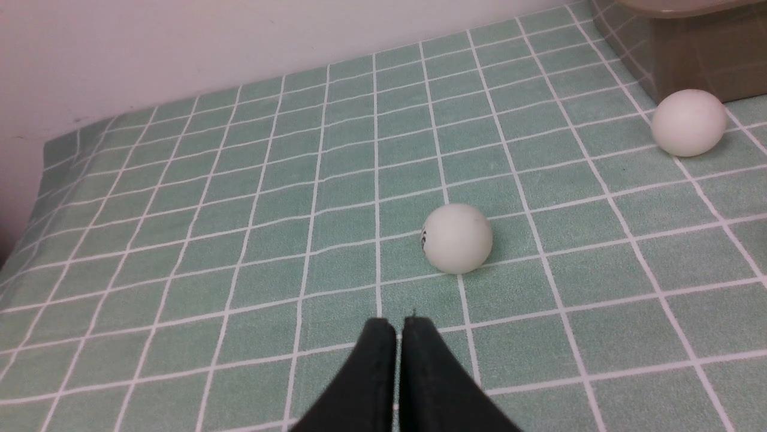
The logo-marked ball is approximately 0.040 m in width.
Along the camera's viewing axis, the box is 0.329 m out.
